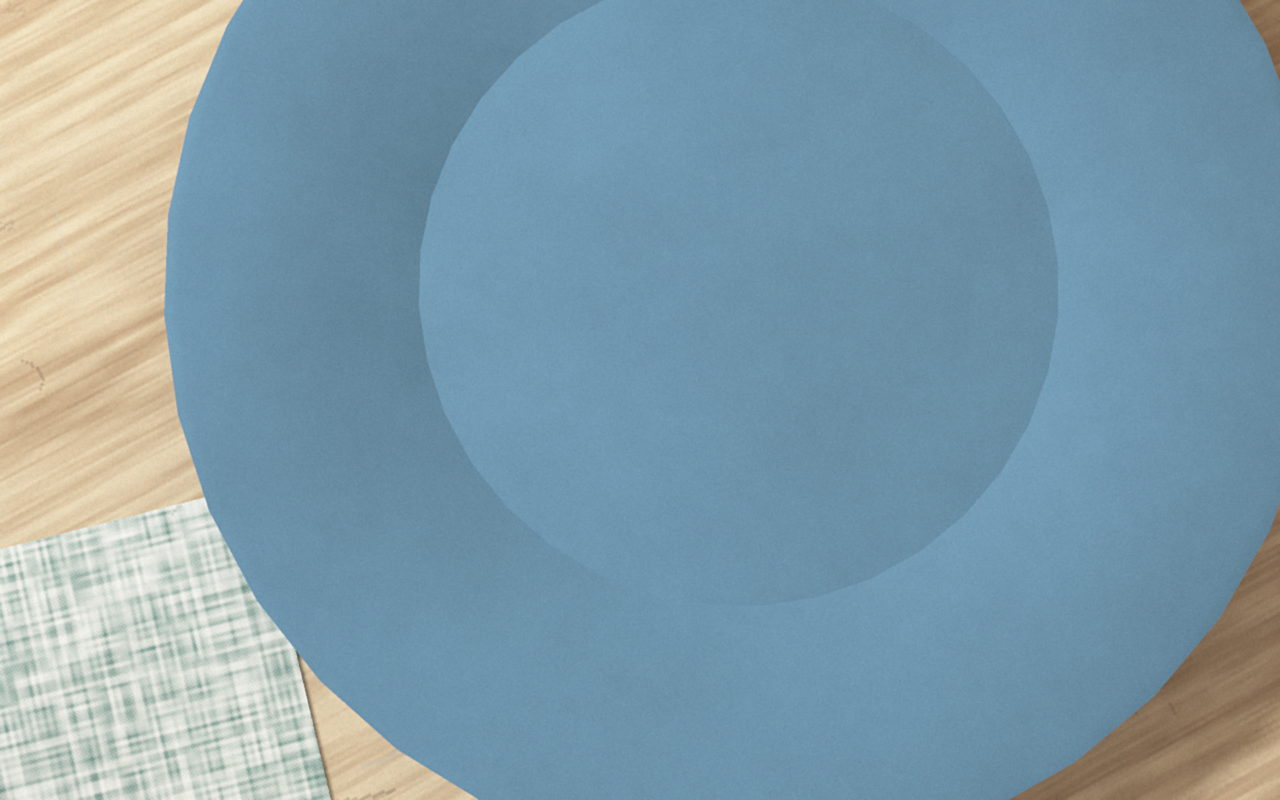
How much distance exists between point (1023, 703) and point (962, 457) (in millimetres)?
52

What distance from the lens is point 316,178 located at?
1.090 feet

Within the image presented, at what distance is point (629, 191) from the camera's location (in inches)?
13.37

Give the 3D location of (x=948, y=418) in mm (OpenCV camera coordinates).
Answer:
(66, 4, 336)

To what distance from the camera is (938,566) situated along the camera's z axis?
0.33m

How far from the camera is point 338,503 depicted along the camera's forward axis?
32.7 centimetres

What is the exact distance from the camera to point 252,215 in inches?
12.96

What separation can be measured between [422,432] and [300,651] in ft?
0.17

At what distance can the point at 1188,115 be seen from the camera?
13.04 inches

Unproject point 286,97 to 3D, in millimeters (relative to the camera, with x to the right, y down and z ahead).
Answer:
(-74, -63, 331)

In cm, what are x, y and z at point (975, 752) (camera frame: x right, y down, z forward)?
(6.8, 7.2, 32.0)

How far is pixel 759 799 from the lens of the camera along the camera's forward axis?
1.050 feet

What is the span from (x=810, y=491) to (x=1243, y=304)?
98mm

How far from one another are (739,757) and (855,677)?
29mm

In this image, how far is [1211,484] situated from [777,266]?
0.10 m

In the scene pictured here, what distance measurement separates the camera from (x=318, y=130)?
0.33 meters

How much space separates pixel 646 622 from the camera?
33.1 cm

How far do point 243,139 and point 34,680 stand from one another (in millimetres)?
123
